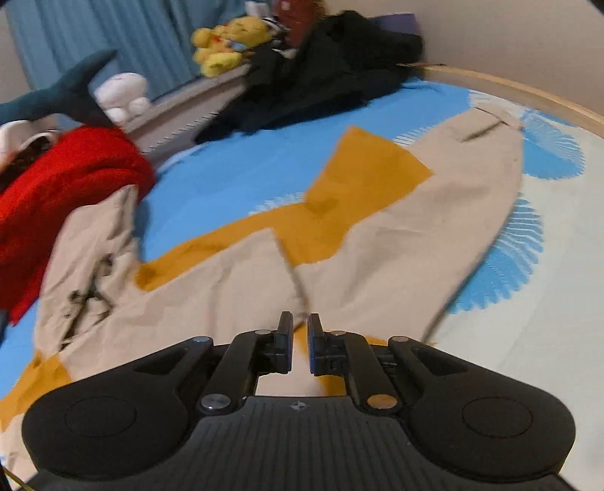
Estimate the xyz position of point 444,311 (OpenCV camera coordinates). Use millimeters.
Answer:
(127, 51, 222)

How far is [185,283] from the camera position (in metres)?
0.274

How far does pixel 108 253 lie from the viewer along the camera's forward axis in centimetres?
36.4

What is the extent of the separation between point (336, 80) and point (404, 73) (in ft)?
0.808

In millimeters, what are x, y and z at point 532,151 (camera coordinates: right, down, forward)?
(394, -173, 334)

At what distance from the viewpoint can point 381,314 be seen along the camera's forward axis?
0.713 ft

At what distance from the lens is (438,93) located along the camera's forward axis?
58.4cm

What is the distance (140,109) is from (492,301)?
1.201m

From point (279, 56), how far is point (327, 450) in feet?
3.303

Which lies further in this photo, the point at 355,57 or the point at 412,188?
the point at 355,57

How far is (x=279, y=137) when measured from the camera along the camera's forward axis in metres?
0.608

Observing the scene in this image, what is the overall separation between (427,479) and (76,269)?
0.518 meters

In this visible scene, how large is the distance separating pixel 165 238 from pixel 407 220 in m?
0.374

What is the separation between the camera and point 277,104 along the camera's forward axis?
68.6cm

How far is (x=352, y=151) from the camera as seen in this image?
1.035 ft

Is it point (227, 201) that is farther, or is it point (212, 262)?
point (227, 201)

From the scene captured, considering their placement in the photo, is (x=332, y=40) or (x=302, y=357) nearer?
(x=302, y=357)

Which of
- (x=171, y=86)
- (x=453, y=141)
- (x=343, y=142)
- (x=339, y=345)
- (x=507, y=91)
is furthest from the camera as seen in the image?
(x=171, y=86)

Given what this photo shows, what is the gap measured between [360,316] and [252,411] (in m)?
0.182

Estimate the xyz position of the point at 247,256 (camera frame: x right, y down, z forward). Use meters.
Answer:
(-0.050, 0.003, 0.270)

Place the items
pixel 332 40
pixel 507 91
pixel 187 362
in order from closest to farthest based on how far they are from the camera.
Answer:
pixel 187 362 < pixel 507 91 < pixel 332 40

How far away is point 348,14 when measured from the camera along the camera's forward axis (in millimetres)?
558

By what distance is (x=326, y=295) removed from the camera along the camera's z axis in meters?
0.254
